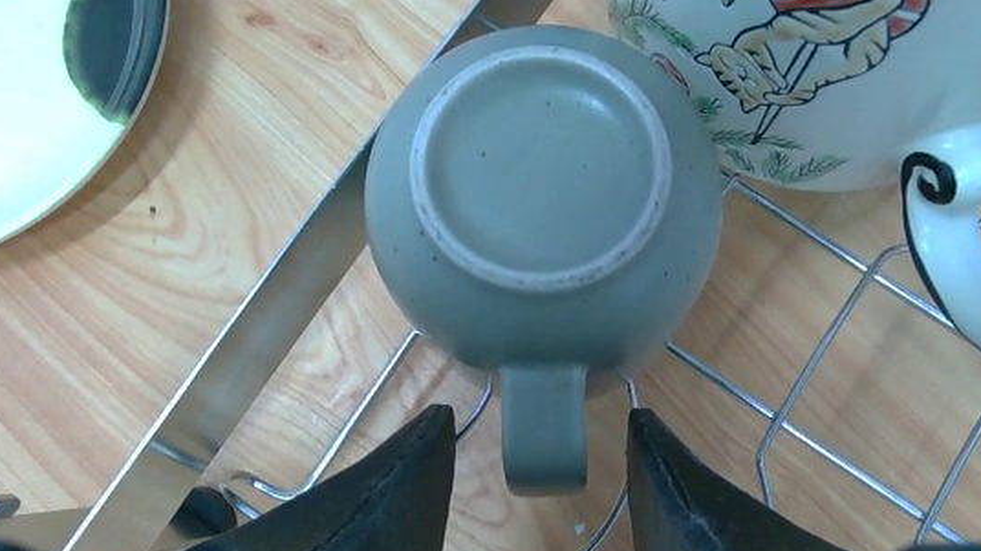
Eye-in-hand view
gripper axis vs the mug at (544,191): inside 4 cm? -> No
